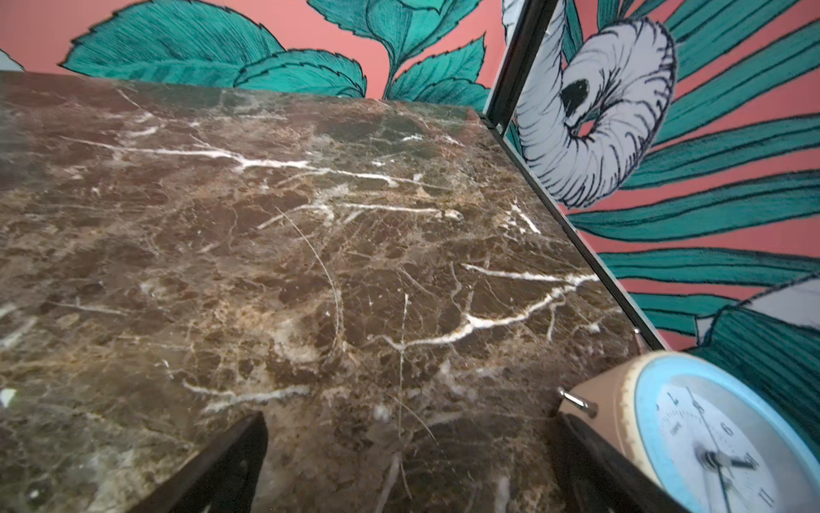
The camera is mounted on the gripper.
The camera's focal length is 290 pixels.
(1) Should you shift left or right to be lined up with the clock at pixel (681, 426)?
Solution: Pretty sure it's right.
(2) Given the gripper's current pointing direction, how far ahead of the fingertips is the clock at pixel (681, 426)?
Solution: Roughly 12 millimeters.
